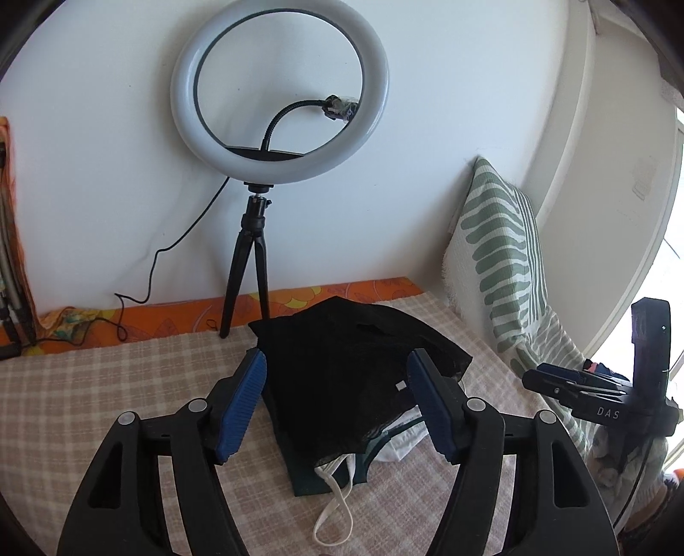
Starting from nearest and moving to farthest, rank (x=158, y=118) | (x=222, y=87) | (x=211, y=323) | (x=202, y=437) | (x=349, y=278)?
(x=202, y=437) → (x=158, y=118) → (x=222, y=87) → (x=211, y=323) → (x=349, y=278)

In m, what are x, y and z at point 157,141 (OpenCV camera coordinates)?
(-0.221, -0.175, 0.231)

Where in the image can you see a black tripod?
(257, 265)

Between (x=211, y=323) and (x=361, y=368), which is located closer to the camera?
(x=361, y=368)

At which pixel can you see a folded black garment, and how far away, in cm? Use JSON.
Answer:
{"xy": [351, 377], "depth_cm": 27.7}

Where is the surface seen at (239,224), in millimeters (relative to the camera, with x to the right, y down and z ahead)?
(-149, -90, 375)

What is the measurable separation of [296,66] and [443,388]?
384 mm

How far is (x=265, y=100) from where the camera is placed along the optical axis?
10.83 inches

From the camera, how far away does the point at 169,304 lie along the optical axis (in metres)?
0.376

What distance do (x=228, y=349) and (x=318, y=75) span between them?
410 mm

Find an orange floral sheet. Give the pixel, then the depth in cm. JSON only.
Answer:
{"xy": [150, 317], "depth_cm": 33.8}

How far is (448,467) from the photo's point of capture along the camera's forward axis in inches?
10.71

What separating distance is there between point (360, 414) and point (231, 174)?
0.993 feet

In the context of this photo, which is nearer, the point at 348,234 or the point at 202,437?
the point at 202,437

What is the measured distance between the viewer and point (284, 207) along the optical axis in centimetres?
40.4

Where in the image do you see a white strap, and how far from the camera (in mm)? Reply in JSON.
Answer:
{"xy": [338, 492], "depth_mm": 211}

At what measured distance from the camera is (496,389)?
43.1 centimetres

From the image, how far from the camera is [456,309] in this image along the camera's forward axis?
64.7cm

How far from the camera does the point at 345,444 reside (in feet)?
0.738

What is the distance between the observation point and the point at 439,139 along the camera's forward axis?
0.481m

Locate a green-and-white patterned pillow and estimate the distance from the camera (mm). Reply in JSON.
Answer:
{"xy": [505, 265], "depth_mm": 574}

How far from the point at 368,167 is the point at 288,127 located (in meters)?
0.179
